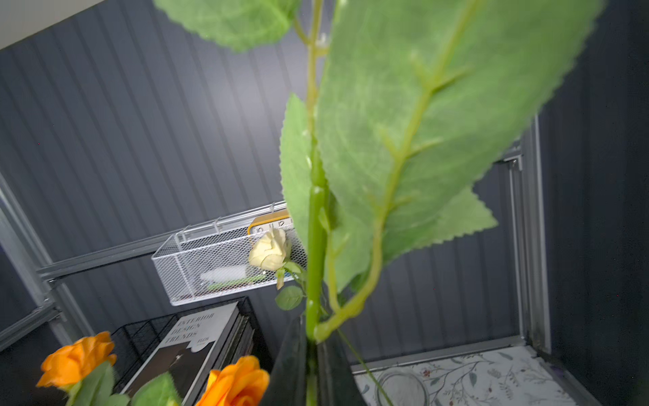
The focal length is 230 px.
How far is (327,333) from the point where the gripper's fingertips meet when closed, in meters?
0.019

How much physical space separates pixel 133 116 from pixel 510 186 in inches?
33.15

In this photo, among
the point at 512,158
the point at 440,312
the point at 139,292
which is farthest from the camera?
the point at 139,292

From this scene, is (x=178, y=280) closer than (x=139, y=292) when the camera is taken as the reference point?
Yes

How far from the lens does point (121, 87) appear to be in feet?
1.621

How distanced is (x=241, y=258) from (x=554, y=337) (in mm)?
715

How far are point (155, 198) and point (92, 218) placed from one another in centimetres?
18.5

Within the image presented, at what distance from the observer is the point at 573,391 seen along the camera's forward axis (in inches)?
17.71

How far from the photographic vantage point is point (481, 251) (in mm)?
523

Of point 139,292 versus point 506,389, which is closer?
point 506,389

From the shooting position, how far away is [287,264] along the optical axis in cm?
35.7

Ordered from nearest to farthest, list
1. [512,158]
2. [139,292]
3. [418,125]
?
[418,125]
[512,158]
[139,292]

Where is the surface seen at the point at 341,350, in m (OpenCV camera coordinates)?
(0.009, 0.046, 0.075)

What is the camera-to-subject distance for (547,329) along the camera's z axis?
51.8cm

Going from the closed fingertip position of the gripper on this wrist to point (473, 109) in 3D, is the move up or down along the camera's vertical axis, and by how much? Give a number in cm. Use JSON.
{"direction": "up", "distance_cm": 6.8}

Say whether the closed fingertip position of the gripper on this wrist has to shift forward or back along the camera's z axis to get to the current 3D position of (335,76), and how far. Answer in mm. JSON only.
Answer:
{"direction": "back", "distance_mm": 43}

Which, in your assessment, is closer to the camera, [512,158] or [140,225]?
[512,158]

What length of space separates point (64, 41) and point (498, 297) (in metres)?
1.114

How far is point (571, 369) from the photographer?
47.9 cm

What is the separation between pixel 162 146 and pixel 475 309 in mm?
830

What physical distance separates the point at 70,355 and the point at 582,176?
799 millimetres

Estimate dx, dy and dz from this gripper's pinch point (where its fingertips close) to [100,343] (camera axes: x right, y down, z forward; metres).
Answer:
(-0.305, 0.141, 0.227)

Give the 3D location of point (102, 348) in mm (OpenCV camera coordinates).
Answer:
(-298, 196, 318)

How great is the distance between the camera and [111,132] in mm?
520

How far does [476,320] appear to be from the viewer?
0.565 metres

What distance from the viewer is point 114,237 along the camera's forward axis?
584 millimetres

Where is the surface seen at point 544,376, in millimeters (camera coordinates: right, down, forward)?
(490, 353, 483)
